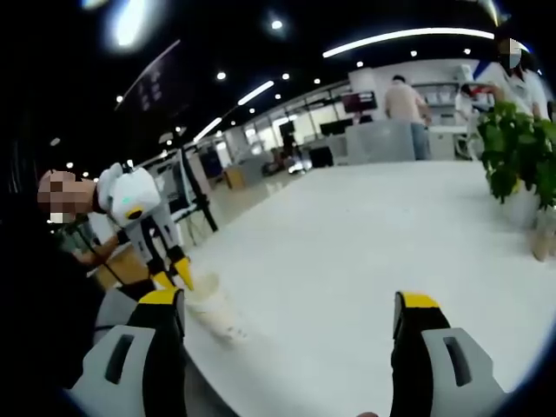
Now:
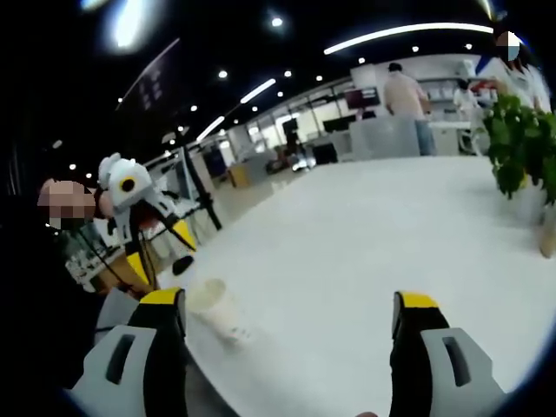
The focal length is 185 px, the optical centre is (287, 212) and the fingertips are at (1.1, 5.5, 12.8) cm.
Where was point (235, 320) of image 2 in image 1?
[231, 320]
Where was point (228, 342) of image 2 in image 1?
[223, 340]
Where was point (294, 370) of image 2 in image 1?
[288, 369]
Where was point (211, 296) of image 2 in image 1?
[208, 296]
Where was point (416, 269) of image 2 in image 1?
[412, 272]
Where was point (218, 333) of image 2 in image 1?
[214, 331]
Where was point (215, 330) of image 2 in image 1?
[211, 329]
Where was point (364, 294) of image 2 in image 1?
[360, 296]
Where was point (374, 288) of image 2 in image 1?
[370, 291]
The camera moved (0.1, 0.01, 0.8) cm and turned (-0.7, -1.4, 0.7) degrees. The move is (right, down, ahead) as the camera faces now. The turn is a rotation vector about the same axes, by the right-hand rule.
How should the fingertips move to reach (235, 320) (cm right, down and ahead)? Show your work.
Match in image 1: (231, 320)
Lens distortion: too large to triangulate
Depth ≈ 22.2 cm
Right of the camera ≈ -7.3 cm
Down from the camera ≈ 15.3 cm
Offset = (right, down, depth) − fingertips = (-7.3, 15.3, 22.2) − (1.1, 5.5, 12.8) = (-8.4, 9.8, 9.4) cm
Between the fingers? no
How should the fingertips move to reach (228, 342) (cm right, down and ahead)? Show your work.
Match in image 1: (223, 340)
Lens distortion: too large to triangulate
Depth ≈ 23.6 cm
Right of the camera ≈ -9.7 cm
Down from the camera ≈ 21.4 cm
Offset = (right, down, depth) − fingertips = (-9.7, 21.4, 23.6) − (1.1, 5.5, 12.8) = (-10.8, 15.9, 10.8) cm
Between the fingers? no
